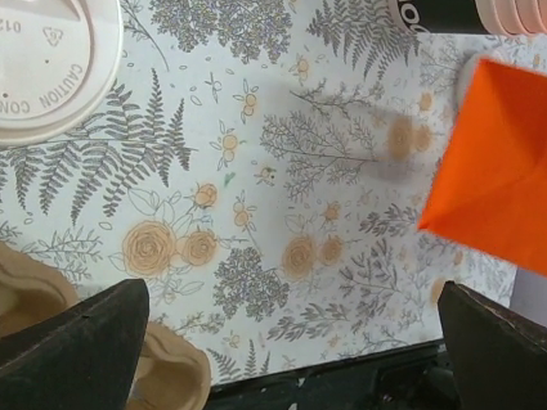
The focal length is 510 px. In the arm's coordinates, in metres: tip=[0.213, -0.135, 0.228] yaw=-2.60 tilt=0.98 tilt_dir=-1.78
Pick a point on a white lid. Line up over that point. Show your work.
White lid: at (9, 23)
Where the gripper would land: (42, 205)
Offset right in the image ≈ -0.041 m
Offset up in the image ≈ 0.082 m
Image right, in the arm's axes = (cos(yaw), sin(yaw)) = (cos(-2.60), sin(-2.60)) = (-0.857, -0.516)
Image up, in the arm's axes = (-sin(yaw), cos(yaw)) = (0.516, -0.857)
Move = offset right · image right + offset up · image up = -0.041 · (-0.857, -0.516) + 0.082 · (0.516, -0.857) = (0.077, -0.049) m
Target = tip + move = (0.213, -0.135) + (0.077, -0.049) = (0.290, -0.184) m
Distance to move = √(0.077² + (-0.049)²) = 0.091 m
Lined up before moving (within 0.02 m)? 0.091 ≥ 0.02, so no
